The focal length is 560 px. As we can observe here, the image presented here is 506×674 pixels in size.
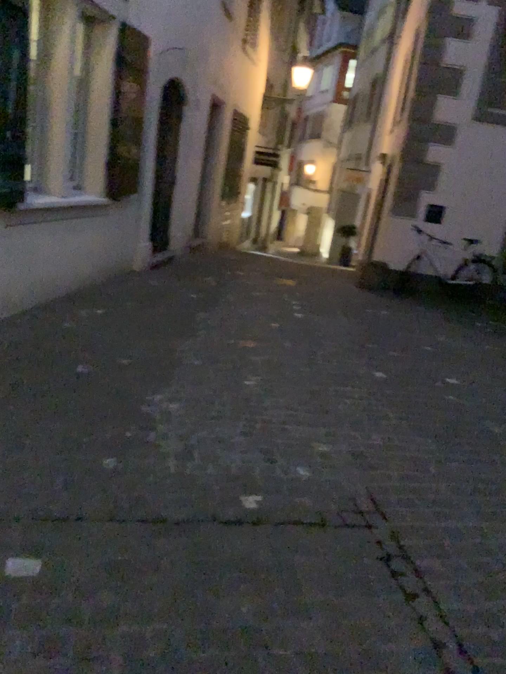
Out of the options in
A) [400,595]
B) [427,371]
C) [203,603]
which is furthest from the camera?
[427,371]

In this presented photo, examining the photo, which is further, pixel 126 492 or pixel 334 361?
pixel 334 361

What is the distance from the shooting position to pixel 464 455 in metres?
3.21

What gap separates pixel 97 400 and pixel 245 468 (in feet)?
3.36

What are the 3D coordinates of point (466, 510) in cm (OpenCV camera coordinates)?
(100, 85, 264)

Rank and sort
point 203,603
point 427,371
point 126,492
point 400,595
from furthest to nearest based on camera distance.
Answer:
point 427,371 → point 126,492 → point 400,595 → point 203,603

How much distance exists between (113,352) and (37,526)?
2076 mm

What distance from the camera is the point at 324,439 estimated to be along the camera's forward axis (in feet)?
10.6

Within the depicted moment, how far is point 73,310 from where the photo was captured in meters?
4.86

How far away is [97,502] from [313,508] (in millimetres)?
934

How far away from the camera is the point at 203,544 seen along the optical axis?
212 centimetres

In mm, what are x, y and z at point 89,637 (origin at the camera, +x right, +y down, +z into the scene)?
(-468, 887, 1625)

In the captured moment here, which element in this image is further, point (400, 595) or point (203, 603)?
point (400, 595)

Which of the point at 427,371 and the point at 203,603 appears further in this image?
the point at 427,371

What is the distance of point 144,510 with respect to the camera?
2268 mm

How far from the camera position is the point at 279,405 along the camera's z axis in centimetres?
362

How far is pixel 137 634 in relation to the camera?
166 centimetres

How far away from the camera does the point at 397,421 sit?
3613 mm

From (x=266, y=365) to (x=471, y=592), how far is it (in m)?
2.45

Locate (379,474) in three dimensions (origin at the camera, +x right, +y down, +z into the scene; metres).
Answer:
(0.66, 0.75, 2.92)

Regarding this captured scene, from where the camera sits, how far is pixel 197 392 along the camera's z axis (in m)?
3.60

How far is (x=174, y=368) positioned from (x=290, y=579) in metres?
2.14

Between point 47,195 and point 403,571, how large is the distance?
4145 mm
